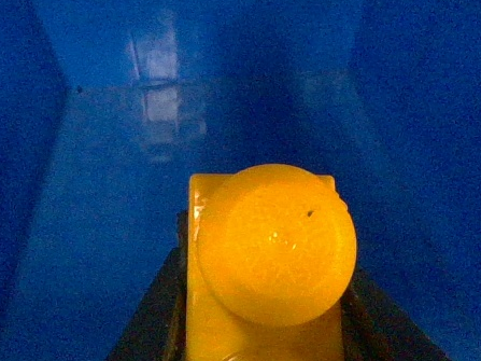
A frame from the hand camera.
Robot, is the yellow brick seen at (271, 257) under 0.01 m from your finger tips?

no

